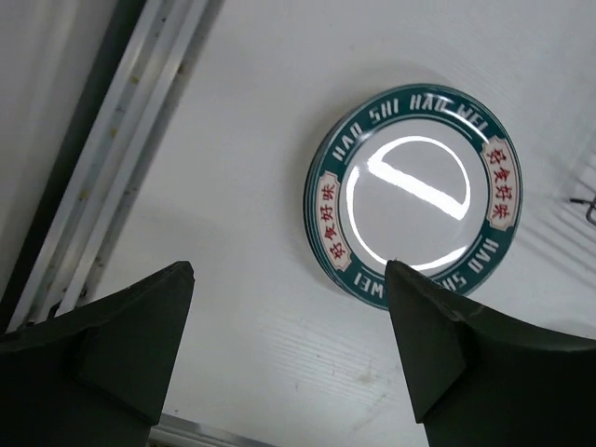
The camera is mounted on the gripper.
(1) What distance separates the top plate at (414,179) from the camera in cm? Answer in JSON.
Solution: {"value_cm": 30.6}
(2) Is the top plate at (414,179) leftward or rightward of the gripper? Answer in JSON.
Solution: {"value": "right"}
